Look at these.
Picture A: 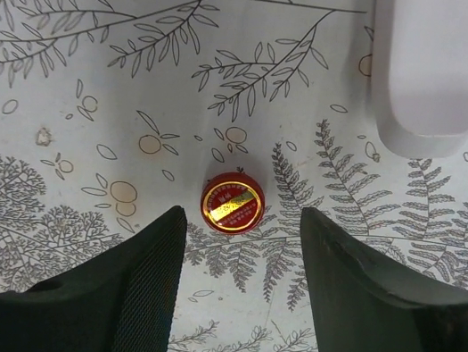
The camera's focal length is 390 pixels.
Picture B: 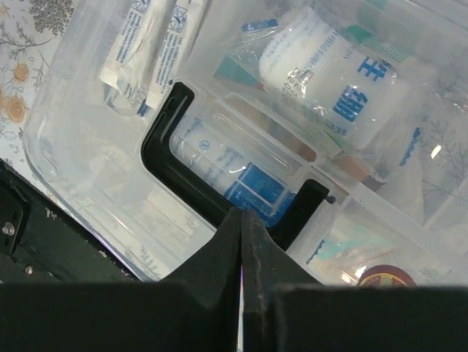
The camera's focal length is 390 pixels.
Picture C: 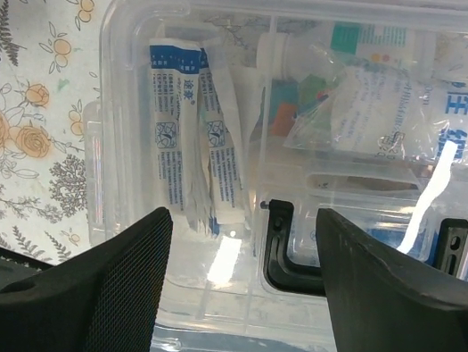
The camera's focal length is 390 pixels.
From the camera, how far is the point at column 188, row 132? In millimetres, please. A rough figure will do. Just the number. 159
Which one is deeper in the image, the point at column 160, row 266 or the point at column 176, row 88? point at column 176, row 88
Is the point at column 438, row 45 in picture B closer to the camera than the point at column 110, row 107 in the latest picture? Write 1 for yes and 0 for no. 1
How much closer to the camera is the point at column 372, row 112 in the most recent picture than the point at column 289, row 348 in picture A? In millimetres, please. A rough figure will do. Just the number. 54
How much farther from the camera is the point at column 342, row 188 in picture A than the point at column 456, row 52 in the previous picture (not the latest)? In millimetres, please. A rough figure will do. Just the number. 33
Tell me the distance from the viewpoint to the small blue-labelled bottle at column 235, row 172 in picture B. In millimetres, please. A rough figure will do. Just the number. 159
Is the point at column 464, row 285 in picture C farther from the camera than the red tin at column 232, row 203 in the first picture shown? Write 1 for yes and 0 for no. 0
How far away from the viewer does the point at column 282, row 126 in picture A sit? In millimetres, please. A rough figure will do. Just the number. 148
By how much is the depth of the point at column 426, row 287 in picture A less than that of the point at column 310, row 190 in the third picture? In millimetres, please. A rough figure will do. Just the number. 86
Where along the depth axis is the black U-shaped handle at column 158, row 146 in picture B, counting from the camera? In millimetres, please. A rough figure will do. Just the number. 171
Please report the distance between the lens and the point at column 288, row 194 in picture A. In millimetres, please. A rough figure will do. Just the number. 160
